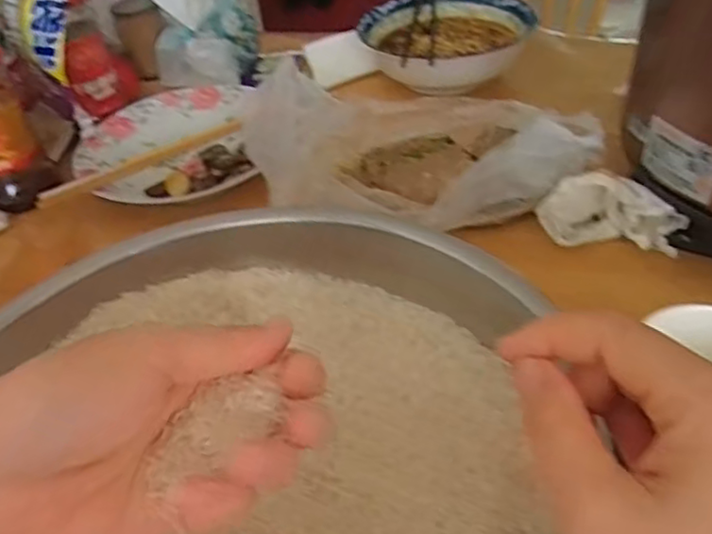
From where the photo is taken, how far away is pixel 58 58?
0.528m

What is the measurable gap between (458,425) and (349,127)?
1.028 ft

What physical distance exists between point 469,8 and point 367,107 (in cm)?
24.9

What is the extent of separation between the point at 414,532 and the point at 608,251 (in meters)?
0.285

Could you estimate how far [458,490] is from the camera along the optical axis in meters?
0.270

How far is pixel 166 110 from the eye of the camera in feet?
2.038

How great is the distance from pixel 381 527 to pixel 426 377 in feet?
0.252

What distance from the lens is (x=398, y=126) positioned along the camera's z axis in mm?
535

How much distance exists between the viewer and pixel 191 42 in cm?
67.8

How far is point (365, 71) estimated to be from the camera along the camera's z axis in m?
0.669

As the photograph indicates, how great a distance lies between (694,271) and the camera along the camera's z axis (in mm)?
426

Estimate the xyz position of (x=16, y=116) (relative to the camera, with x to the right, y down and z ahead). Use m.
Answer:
(-0.281, -0.125, 0.521)

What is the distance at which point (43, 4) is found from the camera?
536 mm

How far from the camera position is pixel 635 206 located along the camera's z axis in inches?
16.67

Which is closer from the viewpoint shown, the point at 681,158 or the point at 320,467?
the point at 320,467

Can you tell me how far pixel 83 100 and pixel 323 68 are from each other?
0.242 metres

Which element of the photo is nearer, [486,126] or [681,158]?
[681,158]

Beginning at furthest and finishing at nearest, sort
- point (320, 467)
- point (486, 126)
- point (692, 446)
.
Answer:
point (486, 126)
point (320, 467)
point (692, 446)

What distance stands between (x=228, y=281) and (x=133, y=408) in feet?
0.500

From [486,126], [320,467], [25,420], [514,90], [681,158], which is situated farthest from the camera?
[514,90]

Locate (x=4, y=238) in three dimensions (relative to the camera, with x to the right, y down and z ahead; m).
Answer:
(-0.302, -0.025, 0.540)

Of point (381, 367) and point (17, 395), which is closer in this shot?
point (17, 395)

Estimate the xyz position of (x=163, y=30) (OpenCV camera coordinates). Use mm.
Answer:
(-215, -265, 705)
